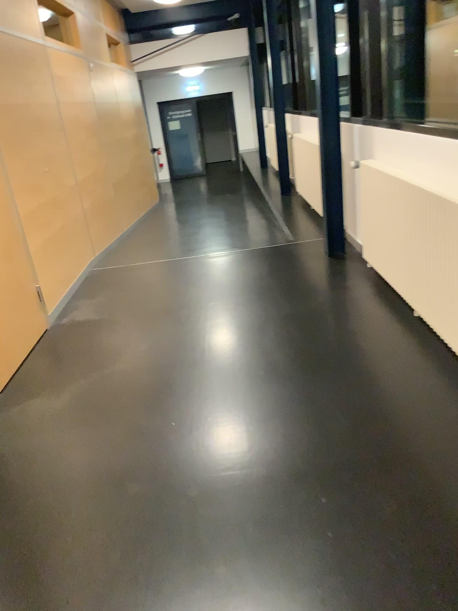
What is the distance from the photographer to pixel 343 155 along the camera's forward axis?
169 inches

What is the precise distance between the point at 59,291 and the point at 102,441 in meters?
2.11

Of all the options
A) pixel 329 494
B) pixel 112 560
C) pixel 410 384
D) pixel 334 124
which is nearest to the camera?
pixel 112 560

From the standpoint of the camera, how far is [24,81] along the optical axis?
155 inches

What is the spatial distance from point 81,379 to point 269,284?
5.50 feet

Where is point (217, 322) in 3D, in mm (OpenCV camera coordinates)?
(-73, 157, 3416)

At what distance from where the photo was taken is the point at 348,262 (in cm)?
425

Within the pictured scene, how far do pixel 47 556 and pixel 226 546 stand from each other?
62 cm

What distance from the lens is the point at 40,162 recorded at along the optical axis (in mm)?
4086

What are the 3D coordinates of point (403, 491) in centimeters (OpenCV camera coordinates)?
(63, 69, 183)

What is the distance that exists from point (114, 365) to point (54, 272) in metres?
1.42

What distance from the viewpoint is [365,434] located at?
7.04 ft

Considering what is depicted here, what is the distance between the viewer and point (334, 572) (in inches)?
61.1

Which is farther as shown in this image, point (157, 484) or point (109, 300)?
point (109, 300)

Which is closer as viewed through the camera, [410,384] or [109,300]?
[410,384]

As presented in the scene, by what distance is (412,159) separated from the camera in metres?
2.95

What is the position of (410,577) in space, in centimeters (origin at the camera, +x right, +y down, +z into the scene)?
(54, 83, 150)

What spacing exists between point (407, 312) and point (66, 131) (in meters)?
3.63

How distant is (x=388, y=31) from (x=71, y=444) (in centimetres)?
363

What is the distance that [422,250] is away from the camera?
2.71 metres

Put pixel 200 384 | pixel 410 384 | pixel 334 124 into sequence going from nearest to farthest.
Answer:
1. pixel 410 384
2. pixel 200 384
3. pixel 334 124

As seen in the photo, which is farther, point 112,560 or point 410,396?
point 410,396

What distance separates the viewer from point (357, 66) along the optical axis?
13.6ft
